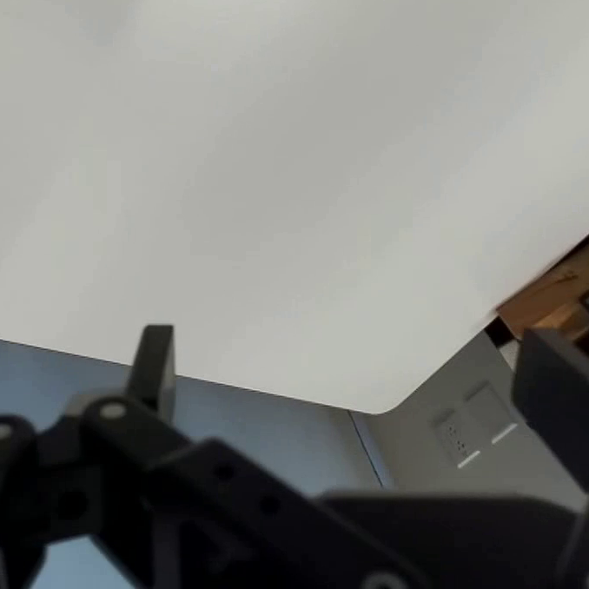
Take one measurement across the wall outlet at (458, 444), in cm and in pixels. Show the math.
True size ≈ 10.1 cm
Edge pixels: (443, 413), (467, 462)
Size in pixels = √((467 - 443)² + (462 - 413)²) = 55 px
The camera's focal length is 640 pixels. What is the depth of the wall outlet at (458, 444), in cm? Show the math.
Depth = focal length × true size / size in pixels = 640 × 10.1 / 55 = 117.5 cm
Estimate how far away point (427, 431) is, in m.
1.260
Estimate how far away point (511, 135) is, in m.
0.367
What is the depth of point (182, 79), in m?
0.297
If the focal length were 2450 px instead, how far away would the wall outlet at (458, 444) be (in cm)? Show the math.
Depth = focal length × true size / size in pixels = 2450 × 10.1 / 55 = 449.9 cm
